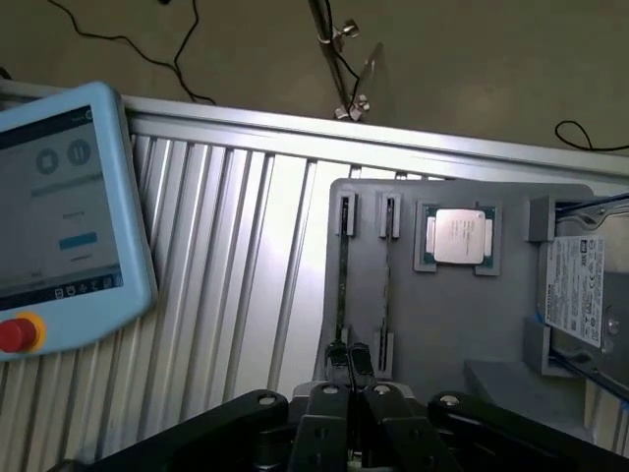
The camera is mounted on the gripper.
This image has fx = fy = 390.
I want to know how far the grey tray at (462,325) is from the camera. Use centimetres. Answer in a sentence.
From the viewpoint of this photo, the grey tray at (462,325) is 31.0 centimetres away.
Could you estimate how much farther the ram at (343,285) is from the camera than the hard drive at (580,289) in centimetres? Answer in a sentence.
Taking the hard drive at (580,289) as the reference, the ram at (343,285) is farther away by 8.9 centimetres.
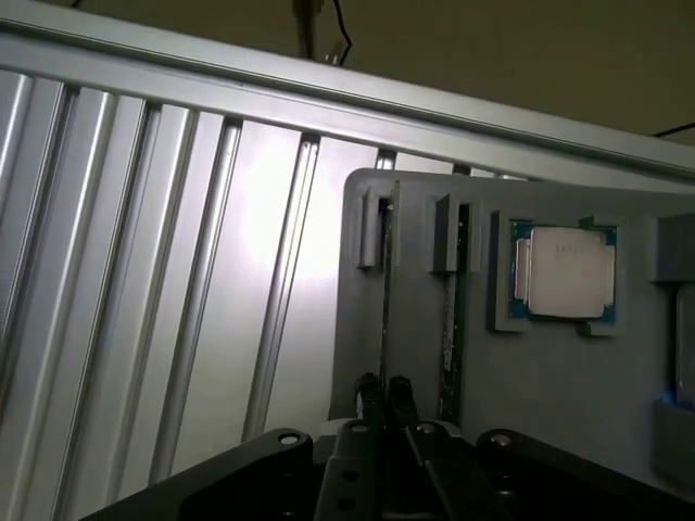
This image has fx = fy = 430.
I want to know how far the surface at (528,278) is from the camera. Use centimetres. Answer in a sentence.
From the viewpoint of this photo, the surface at (528,278) is 19.7 centimetres away.
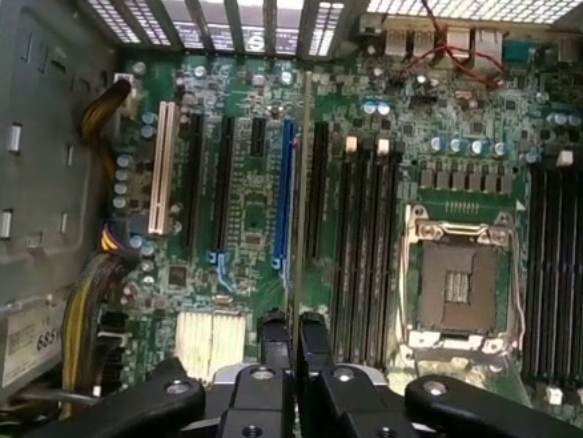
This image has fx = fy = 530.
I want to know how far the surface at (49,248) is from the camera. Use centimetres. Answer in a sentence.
From the viewpoint of this photo, the surface at (49,248) is 27.1 centimetres away.
